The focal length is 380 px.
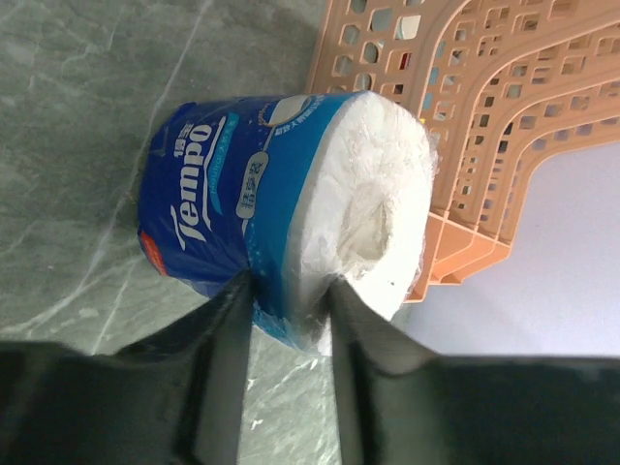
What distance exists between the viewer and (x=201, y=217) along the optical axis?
0.155 metres

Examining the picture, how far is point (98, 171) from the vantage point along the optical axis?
0.177 metres

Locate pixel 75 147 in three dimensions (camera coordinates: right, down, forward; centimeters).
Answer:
(-10.4, -3.9, 16.8)

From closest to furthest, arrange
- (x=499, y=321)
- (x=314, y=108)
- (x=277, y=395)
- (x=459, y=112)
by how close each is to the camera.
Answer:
1. (x=314, y=108)
2. (x=459, y=112)
3. (x=277, y=395)
4. (x=499, y=321)

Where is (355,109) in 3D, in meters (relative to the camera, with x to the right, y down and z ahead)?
(0.016, -0.044, 0.133)

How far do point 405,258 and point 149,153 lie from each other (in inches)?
5.27

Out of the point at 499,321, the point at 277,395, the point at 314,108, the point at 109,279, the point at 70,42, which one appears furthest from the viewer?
the point at 499,321

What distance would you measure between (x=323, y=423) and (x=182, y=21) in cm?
36.8

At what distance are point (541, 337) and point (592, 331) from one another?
5.2cm

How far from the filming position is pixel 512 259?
476 mm

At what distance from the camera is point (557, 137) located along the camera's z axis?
0.439 m

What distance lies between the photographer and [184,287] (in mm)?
227

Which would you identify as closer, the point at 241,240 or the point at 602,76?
the point at 241,240

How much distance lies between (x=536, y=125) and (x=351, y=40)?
0.803 ft

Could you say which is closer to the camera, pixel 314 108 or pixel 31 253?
pixel 314 108

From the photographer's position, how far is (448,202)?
0.890ft

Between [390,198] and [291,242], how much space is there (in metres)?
0.054

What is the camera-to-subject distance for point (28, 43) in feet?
0.485

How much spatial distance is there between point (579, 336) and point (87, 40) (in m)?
0.527

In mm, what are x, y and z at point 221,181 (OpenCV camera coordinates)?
(-34, -21, 147)

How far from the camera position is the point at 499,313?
48.2 cm

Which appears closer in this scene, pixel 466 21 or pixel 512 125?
pixel 466 21

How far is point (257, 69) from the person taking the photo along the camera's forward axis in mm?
231
